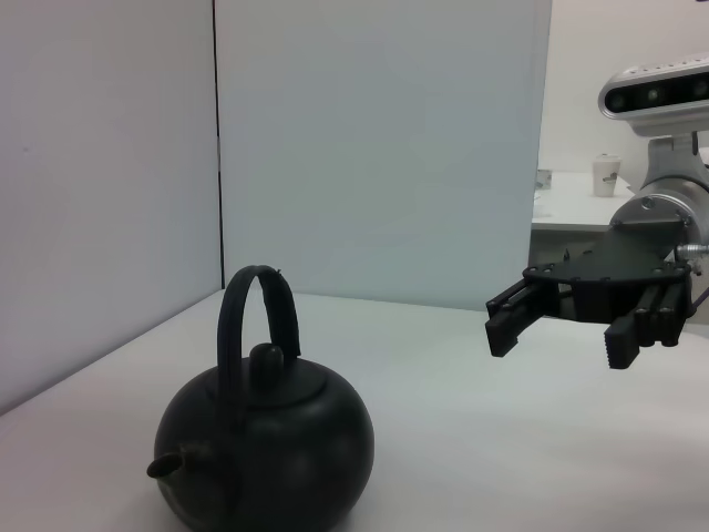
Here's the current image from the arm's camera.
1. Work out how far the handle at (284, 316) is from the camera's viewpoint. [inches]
Around 17 inches
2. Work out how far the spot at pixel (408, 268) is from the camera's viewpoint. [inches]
Around 33 inches
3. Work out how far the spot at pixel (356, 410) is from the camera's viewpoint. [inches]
Around 16 inches
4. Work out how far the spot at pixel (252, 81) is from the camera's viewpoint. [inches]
Around 33 inches
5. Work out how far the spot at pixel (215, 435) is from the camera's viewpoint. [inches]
Around 14 inches
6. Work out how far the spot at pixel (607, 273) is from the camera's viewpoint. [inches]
Around 15 inches
